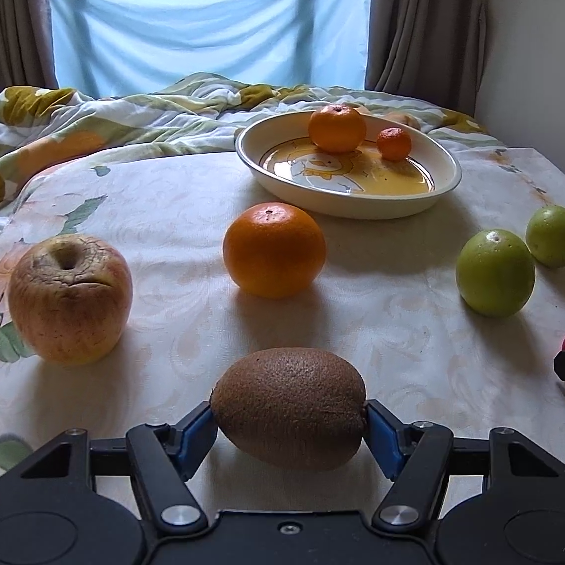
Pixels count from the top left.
1. To push the wrinkled apple toward the kiwi, which side of the wrinkled apple does my hand go on, right or left, from the camera's view?
left
2. Starting at the wrinkled apple in the picture, which horizontal direction leads toward the large orange located at (x=274, y=249), right or left?
right
3. If the photo is trimmed a little at a time from the bottom, which of the mandarin located at (x=336, y=128) or the kiwi gets cut off first?
the kiwi
